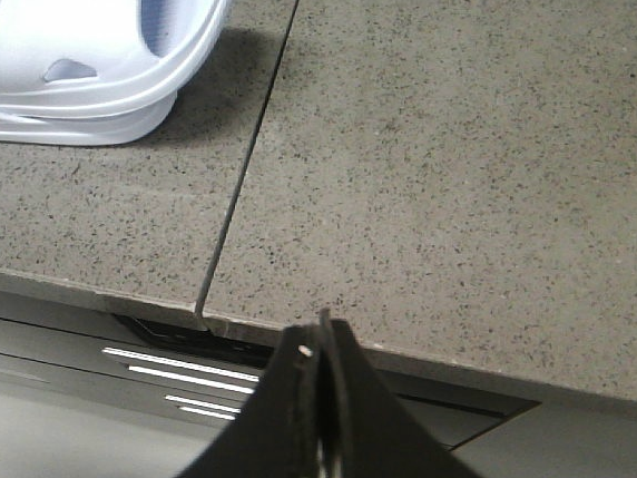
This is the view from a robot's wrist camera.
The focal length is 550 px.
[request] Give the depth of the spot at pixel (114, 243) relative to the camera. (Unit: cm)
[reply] Maybe 31.6 cm.
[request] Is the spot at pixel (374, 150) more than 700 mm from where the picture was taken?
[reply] No.
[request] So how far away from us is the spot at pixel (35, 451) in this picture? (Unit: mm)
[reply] Roughly 1039 mm from the viewpoint.
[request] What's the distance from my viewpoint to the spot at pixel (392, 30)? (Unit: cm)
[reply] Maybe 39.1 cm.
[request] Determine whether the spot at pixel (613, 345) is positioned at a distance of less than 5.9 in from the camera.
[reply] No.
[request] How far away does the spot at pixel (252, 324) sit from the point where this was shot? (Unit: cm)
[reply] It's about 29.7 cm away.
